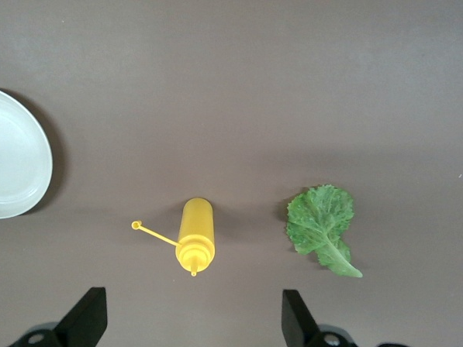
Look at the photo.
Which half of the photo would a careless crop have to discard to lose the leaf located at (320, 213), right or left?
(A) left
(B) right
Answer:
B
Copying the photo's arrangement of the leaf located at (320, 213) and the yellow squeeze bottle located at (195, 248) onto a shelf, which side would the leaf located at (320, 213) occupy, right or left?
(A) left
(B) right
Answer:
B
